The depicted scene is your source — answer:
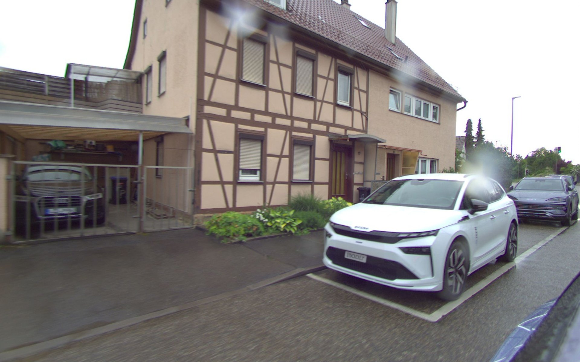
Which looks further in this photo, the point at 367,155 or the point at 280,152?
the point at 367,155

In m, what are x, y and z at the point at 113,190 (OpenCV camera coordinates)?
(-6.57, 0.47, 11.44)

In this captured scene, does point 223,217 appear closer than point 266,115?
Yes

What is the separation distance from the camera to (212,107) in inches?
313

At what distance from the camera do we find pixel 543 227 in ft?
30.8

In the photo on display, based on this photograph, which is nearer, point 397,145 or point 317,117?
point 317,117

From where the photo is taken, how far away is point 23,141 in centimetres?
1092

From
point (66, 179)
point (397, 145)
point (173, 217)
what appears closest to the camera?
point (66, 179)

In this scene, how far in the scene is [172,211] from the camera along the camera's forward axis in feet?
29.1

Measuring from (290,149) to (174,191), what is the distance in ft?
12.2

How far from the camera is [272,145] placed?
916 centimetres

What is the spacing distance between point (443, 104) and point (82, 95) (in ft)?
55.6

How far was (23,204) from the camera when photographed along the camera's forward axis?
6.26 m

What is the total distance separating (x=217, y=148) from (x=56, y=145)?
722 centimetres

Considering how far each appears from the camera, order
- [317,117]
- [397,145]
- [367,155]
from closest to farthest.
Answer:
1. [317,117]
2. [367,155]
3. [397,145]

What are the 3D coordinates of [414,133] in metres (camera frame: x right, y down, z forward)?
(6.03, -1.97, 14.06)

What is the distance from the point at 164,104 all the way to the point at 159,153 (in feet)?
5.28

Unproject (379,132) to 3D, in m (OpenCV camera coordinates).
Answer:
(3.87, -1.80, 12.41)

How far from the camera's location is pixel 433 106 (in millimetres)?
15257

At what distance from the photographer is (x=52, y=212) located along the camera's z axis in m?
6.50

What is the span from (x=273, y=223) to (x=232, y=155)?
2306mm

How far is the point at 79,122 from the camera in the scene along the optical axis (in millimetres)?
6230

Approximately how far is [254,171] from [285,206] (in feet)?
6.58
